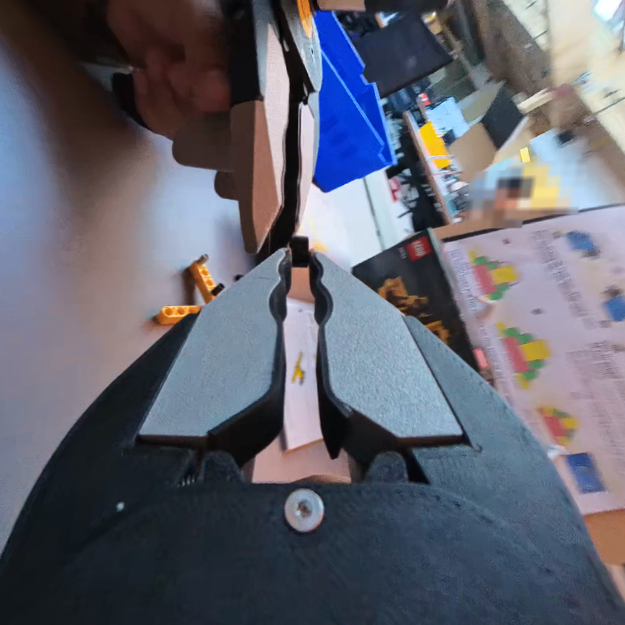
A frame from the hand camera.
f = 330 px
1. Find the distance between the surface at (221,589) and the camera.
45 mm
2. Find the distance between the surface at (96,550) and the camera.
47 mm
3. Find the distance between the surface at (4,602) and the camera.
46 mm
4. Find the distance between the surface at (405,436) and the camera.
67 mm
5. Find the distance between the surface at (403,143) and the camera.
2229 mm
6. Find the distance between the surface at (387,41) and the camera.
1361 mm
